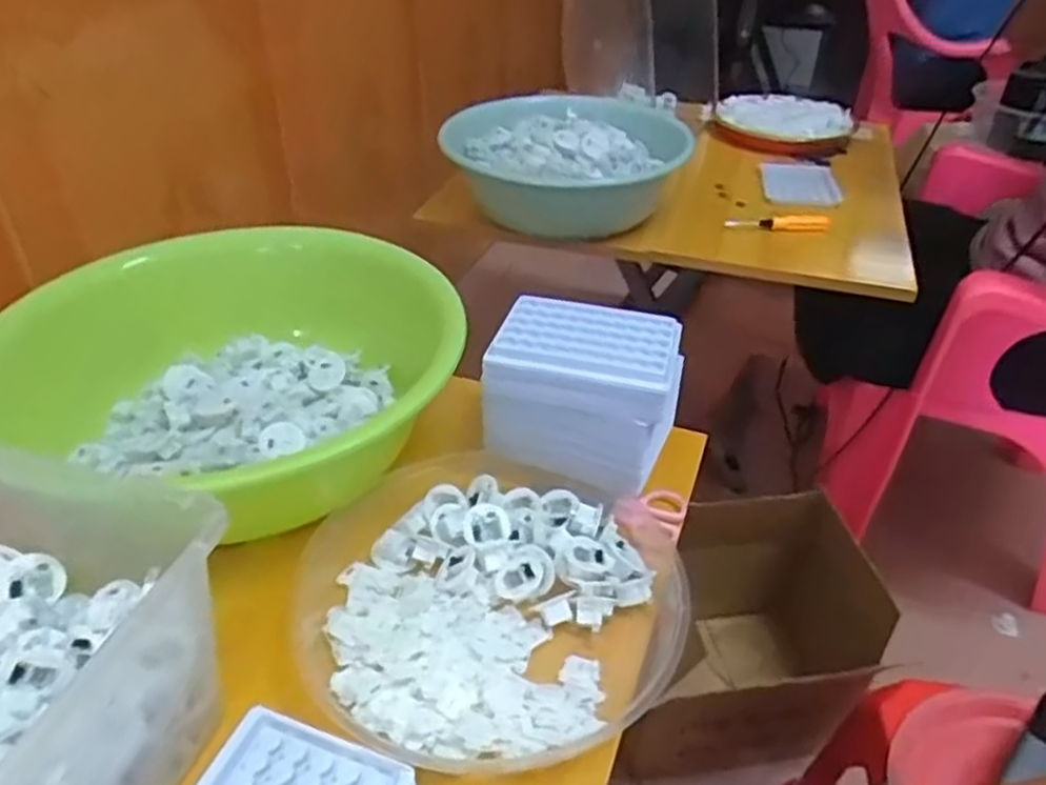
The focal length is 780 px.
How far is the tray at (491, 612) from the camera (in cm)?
50.0
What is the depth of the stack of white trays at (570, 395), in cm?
59.0
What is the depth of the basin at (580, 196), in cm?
95.3
